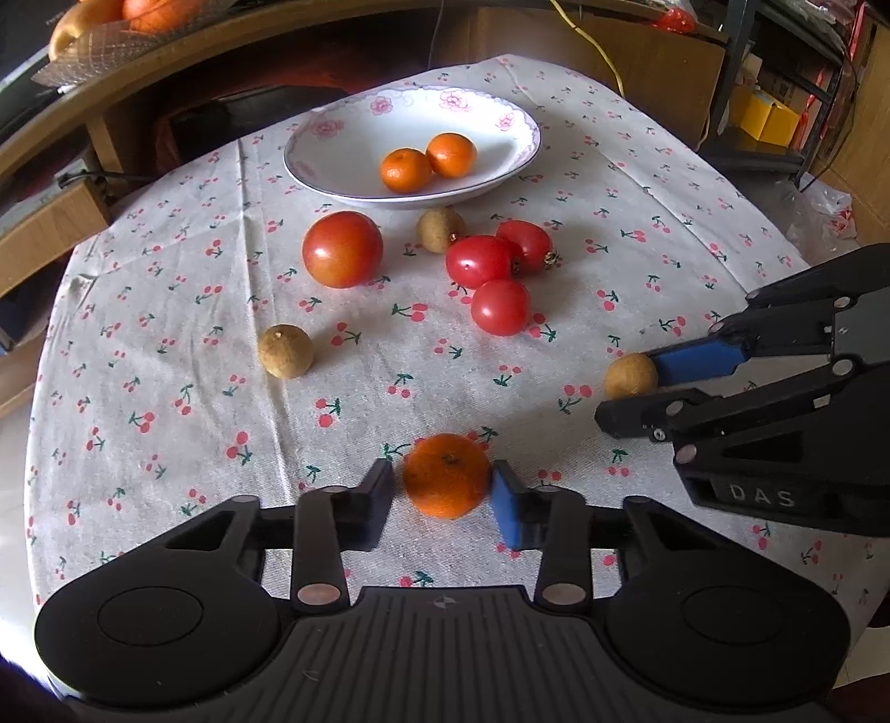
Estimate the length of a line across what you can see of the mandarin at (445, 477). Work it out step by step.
Actual size ≈ 3.1 cm
Opposite edges: (442, 518), (450, 434)
Size in pixels = √((450 - 442)² + (518 - 434)²) = 84 px
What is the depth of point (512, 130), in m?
0.279
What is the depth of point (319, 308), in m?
0.218
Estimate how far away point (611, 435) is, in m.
0.175
